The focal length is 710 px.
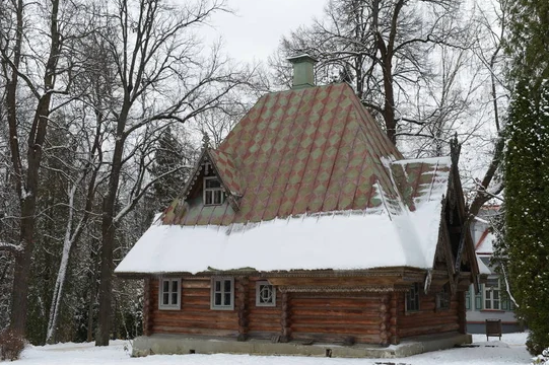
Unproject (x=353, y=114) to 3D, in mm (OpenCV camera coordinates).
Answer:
(2286, -1978, 20559)

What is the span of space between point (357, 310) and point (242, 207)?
4.68 meters

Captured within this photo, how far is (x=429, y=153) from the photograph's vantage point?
28.8 metres

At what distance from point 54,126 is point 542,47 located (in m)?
16.9

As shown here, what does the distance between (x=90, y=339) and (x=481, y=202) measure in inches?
896

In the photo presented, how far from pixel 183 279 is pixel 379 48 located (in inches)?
505

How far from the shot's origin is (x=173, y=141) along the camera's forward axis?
1394 inches

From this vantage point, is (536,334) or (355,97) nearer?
(536,334)

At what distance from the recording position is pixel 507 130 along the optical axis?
17.3 metres

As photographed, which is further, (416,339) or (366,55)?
(366,55)

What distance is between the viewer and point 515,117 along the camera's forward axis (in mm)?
17237

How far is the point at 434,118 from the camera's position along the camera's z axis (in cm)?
2733

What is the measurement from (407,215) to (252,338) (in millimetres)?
5354

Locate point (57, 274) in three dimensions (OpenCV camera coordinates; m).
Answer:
(-11.53, 4.88, 37.99)

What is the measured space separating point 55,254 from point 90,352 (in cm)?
1369

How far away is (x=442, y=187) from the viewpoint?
766 inches

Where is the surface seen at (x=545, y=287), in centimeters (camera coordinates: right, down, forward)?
(611, 237, 1597)

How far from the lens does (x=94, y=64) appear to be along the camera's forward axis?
77.4 feet

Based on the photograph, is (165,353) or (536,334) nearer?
(536,334)

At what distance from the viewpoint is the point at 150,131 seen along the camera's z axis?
96.8 feet

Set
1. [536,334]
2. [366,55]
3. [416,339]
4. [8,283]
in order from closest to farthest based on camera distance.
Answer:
[536,334] < [416,339] < [366,55] < [8,283]

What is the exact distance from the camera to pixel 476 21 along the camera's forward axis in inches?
1008

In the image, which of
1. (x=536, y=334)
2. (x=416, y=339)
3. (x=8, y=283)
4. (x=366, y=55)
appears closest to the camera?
(x=536, y=334)
